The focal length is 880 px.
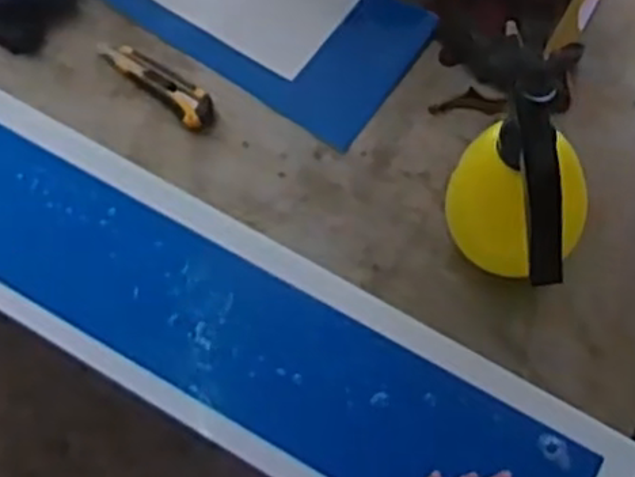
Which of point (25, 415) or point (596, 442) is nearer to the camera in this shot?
point (596, 442)

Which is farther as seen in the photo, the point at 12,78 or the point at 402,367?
the point at 12,78

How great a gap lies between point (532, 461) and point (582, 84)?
0.416m

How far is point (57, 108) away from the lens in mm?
1039

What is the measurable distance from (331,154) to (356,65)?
0.113 metres

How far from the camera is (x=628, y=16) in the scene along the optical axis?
3.220 feet

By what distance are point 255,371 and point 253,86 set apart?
32.7 cm

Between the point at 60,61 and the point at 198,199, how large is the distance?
0.800 ft

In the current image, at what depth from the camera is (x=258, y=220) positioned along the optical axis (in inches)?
37.66

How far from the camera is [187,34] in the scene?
1.031 m

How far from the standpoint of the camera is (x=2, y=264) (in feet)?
3.183

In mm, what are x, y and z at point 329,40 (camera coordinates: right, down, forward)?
(14, -230, 1017)

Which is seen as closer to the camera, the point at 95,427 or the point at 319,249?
the point at 319,249

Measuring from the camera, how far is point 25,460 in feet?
5.346

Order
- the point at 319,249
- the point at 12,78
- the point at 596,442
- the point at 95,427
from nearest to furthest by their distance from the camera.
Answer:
the point at 596,442 < the point at 319,249 < the point at 12,78 < the point at 95,427

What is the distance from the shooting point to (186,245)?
0.951 meters

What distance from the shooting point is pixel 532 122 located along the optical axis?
2.191ft

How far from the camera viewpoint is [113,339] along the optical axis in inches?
36.41

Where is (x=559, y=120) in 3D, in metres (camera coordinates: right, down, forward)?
(0.267, -0.131, 0.939)

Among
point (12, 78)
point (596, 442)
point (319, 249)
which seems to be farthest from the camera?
point (12, 78)

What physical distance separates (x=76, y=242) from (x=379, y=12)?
41.8cm

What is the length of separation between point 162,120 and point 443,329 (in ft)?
1.290

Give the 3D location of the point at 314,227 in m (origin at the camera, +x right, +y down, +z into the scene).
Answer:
(-0.002, -0.012, 0.945)
